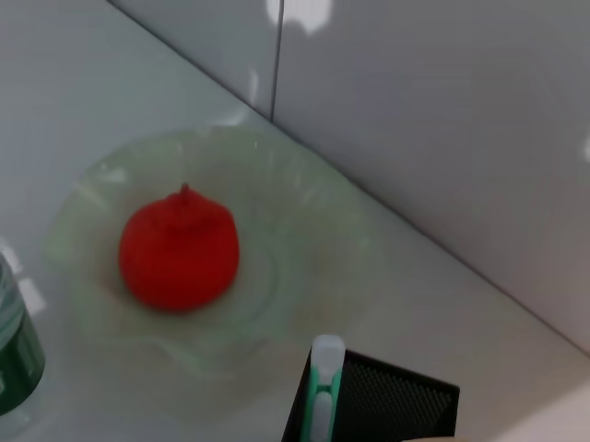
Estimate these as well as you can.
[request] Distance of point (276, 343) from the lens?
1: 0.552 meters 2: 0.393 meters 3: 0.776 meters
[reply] 2
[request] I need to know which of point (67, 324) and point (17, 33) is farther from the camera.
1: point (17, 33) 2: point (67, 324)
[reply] 1
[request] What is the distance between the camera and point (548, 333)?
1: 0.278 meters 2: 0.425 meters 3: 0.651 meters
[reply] 2
